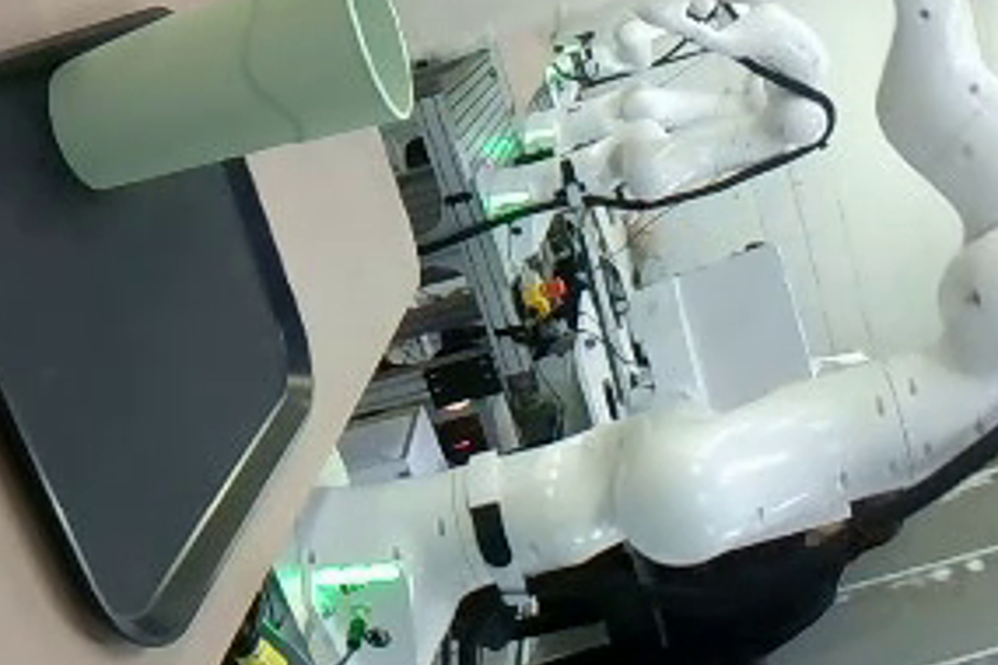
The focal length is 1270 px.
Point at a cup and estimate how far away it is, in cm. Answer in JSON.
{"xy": [292, 57], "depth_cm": 53.4}
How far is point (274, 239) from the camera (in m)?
0.794
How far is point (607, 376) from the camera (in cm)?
276.8
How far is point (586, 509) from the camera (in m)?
1.051
